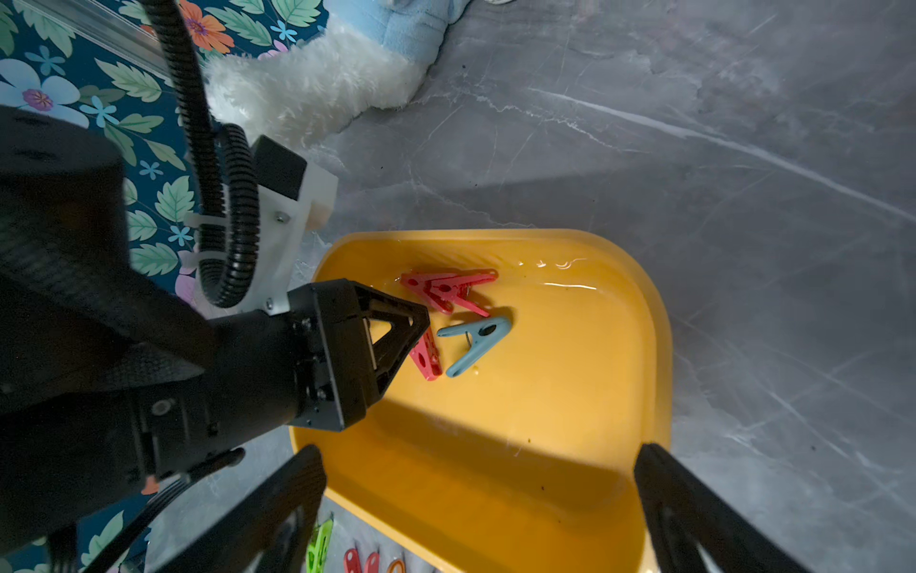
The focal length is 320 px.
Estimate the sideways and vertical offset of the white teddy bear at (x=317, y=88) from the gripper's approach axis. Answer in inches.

4.6 left, then 3.9 up

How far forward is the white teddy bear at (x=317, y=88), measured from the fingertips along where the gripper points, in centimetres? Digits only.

20.8

